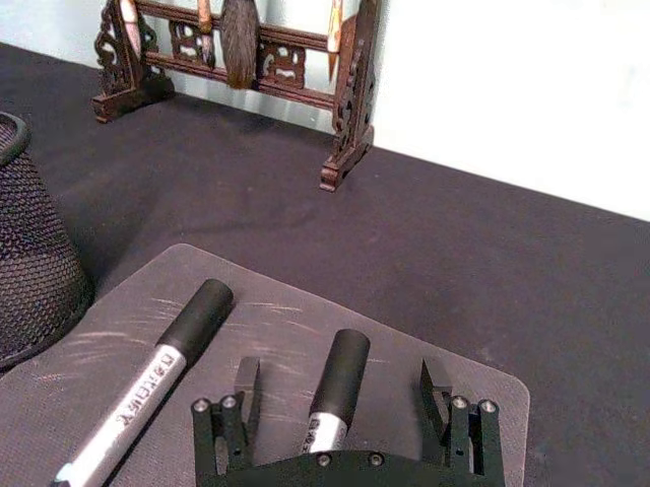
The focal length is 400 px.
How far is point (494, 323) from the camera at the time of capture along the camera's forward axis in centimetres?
23.5

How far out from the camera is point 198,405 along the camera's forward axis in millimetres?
138

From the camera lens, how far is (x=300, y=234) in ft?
0.939

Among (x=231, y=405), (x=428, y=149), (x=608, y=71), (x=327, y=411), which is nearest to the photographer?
(x=231, y=405)

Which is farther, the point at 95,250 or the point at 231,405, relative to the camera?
the point at 95,250

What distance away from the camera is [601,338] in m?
0.231

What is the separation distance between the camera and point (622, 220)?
0.328 m

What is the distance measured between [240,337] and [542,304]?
18.6 centimetres

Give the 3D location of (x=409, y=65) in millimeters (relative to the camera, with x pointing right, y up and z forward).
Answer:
(77, 157, 350)

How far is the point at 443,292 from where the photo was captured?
25.2 centimetres

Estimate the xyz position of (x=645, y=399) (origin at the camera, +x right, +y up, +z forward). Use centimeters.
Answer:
(16.5, -8.0, 20.3)

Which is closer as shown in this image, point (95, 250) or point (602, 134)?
point (95, 250)

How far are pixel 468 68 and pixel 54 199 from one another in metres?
0.344

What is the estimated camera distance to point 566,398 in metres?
0.200

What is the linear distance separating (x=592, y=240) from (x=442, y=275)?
137 millimetres

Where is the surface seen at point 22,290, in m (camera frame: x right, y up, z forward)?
(-0.138, -0.022, 0.182)

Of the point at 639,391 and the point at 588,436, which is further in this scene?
the point at 639,391

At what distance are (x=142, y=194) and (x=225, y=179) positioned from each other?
0.066 metres

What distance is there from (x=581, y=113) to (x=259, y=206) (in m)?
0.263

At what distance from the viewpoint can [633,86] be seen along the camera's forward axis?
28.8cm

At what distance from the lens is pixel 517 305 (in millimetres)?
247

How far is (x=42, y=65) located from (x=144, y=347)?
1.673 ft

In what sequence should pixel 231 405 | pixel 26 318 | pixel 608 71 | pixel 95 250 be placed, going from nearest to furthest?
pixel 231 405, pixel 26 318, pixel 95 250, pixel 608 71
